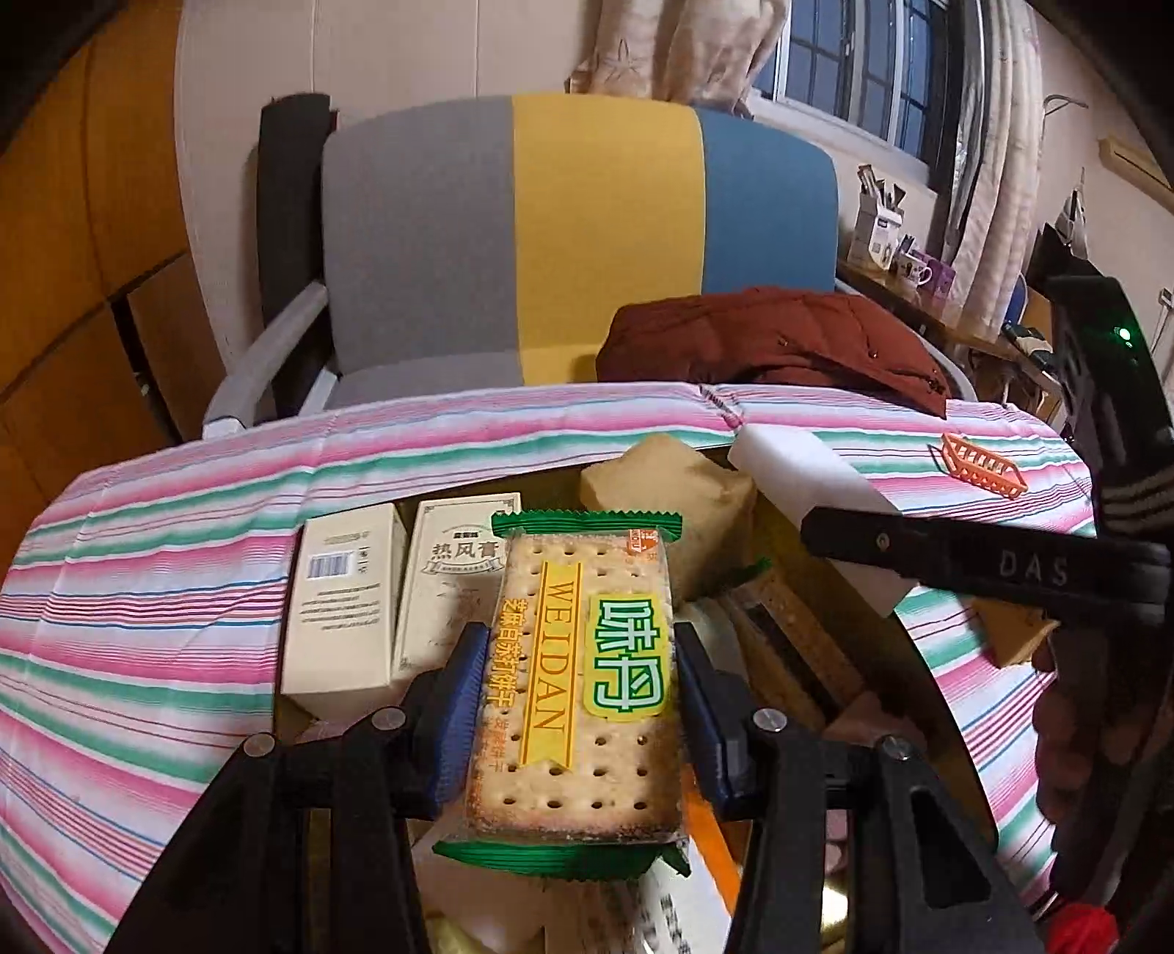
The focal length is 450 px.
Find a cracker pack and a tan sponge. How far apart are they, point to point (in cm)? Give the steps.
Cracker pack: at (588, 683), depth ≈ 10.1 cm
Tan sponge: at (676, 500), depth ≈ 17.9 cm
Gap across the image ≈ 5.8 cm
Depth gap = 17.9 - 10.1 = 7.8 cm
Total distance = √(gap across the image² + depth gap²) = √(5.8² + 7.8²) = 9.7 cm
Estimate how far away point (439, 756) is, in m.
0.07
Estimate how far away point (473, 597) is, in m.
0.17
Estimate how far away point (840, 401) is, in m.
0.41
